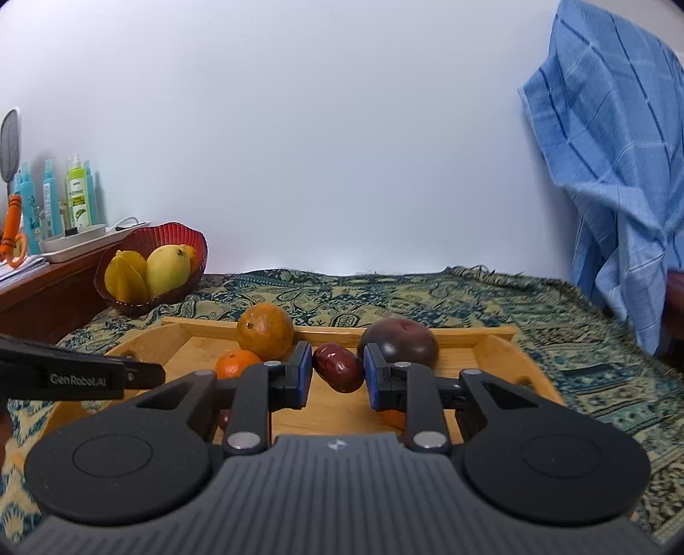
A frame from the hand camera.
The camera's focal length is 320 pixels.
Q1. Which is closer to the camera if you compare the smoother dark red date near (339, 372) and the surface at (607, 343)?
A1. the smoother dark red date near (339, 372)

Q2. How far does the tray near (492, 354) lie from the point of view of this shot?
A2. about 9.8 inches

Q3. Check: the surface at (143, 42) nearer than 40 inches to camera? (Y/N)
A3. Y

